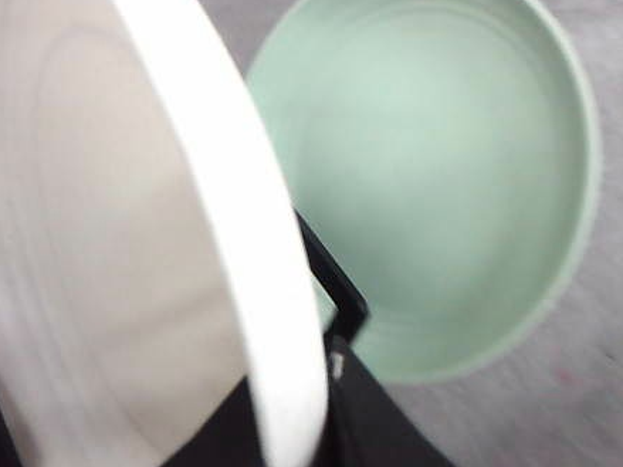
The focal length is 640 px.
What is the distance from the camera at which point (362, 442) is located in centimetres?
8.9

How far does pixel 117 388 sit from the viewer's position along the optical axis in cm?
19.6

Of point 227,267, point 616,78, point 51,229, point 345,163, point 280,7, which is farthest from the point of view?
point 616,78

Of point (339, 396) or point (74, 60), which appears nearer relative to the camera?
point (339, 396)

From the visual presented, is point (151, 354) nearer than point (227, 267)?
No

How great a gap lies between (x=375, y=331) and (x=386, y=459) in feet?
0.784

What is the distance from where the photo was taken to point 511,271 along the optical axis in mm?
284

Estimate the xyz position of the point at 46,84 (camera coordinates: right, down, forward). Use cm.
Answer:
(-7.1, -4.0, 17.2)

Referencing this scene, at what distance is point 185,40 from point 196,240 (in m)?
0.075

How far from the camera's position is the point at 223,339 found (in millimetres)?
152

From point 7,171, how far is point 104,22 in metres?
0.091

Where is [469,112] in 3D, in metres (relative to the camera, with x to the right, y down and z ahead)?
(0.075, -0.057, 0.305)

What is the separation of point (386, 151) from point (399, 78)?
37mm

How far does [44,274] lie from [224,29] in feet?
1.186

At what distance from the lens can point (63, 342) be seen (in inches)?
8.54

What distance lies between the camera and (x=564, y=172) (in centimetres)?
26.9

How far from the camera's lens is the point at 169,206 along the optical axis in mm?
155

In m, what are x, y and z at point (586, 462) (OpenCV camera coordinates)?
(0.149, 0.124, 0.358)

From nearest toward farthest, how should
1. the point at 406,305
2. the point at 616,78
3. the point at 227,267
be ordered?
the point at 227,267 < the point at 406,305 < the point at 616,78

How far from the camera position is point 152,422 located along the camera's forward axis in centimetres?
18.4

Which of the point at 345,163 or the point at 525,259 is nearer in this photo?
the point at 525,259

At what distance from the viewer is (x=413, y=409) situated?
35.5cm

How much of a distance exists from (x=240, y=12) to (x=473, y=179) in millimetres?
323
